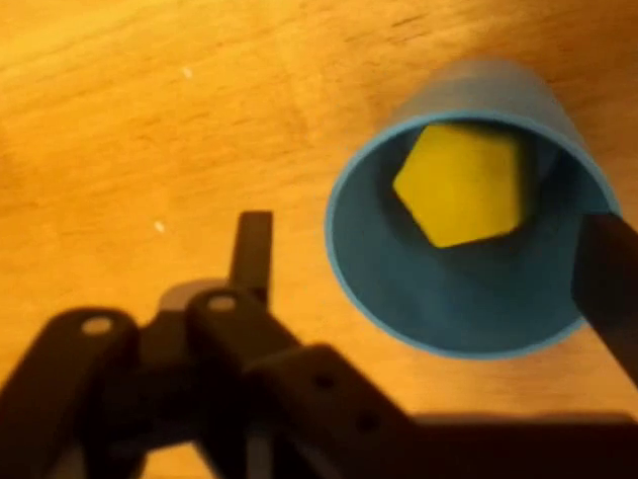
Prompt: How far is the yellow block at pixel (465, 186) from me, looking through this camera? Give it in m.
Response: about 0.21 metres

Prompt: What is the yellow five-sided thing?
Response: It looks like a yellow block with a pentagon-shaped face.

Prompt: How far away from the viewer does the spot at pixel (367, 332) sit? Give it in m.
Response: about 0.32 metres

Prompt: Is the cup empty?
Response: No, the cup has something inside it.

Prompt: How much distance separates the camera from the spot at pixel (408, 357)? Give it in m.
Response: about 0.32 metres

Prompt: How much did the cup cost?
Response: Can't tell from the photo.

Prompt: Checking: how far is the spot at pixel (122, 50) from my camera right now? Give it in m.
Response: about 0.32 metres

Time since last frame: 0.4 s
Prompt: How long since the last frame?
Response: 0.4 s

